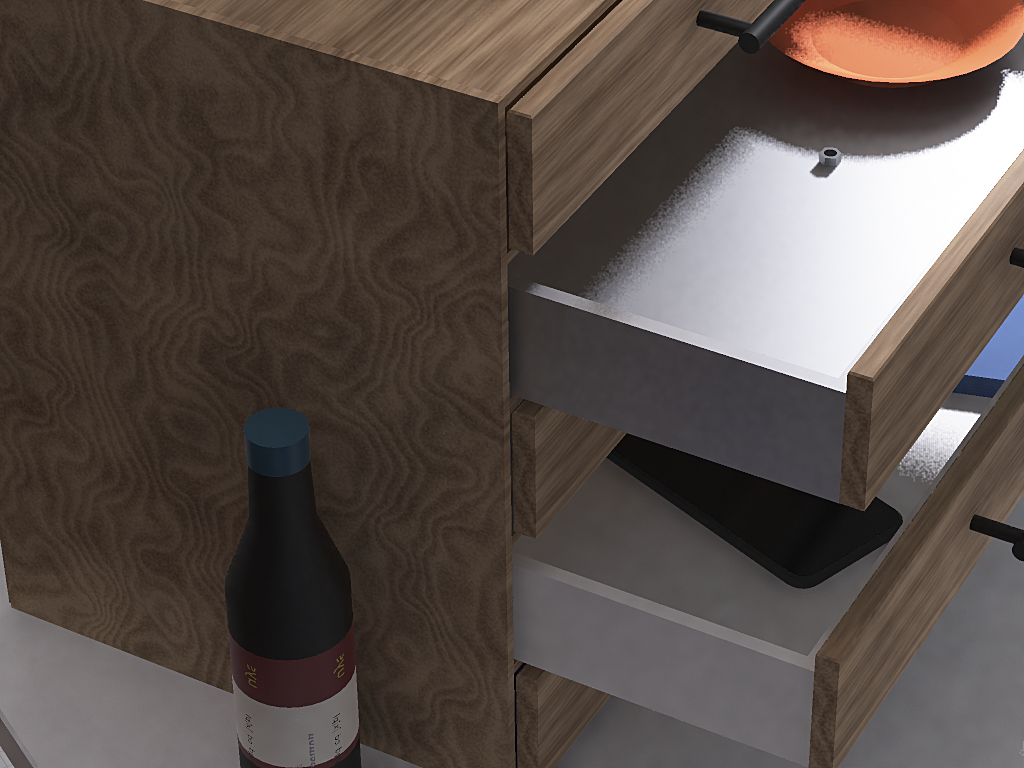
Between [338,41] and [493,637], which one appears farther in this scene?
[493,637]

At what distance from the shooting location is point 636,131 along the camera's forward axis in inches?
57.14

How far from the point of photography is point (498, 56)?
137.1 centimetres

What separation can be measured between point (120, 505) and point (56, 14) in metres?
0.286

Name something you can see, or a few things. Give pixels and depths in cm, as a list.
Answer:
- bottle [290,612]: 148.8 cm
- plate [900,38]: 167.5 cm

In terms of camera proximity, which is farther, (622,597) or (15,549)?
(15,549)

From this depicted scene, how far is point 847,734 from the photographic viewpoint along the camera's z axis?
4.847 feet

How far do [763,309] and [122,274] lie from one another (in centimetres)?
30.5

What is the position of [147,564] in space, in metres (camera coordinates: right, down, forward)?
(-0.186, 0.092, 1.631)

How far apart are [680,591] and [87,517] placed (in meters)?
0.308

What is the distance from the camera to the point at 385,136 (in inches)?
54.46

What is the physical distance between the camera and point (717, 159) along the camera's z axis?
159.3 cm

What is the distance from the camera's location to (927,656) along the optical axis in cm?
167.0

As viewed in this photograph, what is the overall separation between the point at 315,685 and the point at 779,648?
8.84 inches

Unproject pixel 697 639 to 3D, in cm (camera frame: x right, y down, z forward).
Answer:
(8.6, 11.8, 147.3)

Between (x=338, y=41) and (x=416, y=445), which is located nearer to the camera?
(x=338, y=41)

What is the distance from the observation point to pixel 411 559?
5.008ft

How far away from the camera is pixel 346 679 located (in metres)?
1.532
